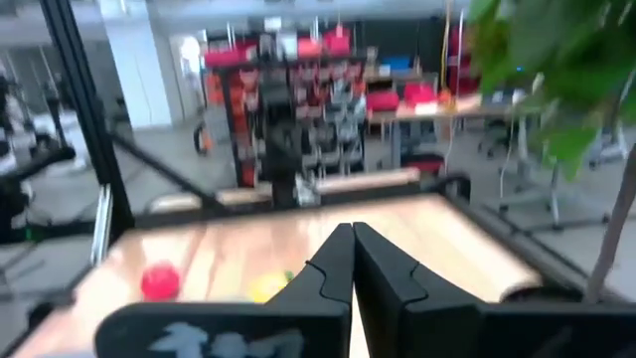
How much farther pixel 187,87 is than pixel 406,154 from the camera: 154.9 centimeters.
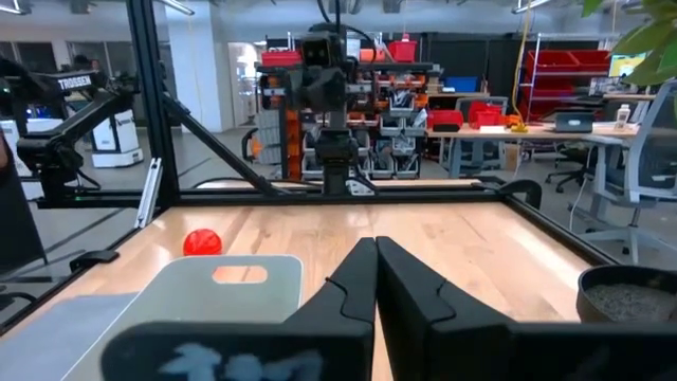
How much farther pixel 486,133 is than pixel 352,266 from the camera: 220.3 centimeters.
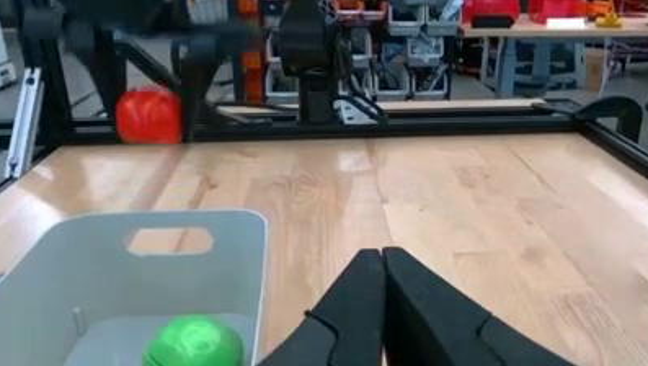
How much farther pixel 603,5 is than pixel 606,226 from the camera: 194.8 centimeters.
